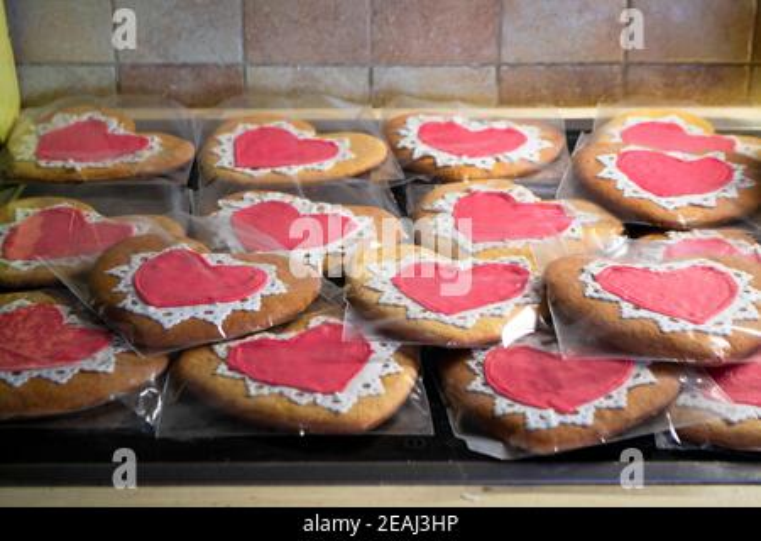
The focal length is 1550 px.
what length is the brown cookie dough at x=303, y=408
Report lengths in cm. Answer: Probably 13.6 cm.
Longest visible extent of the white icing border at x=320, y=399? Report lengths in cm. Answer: Approximately 10.6 cm.
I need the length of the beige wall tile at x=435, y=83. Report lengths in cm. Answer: Maybe 10.2 cm.
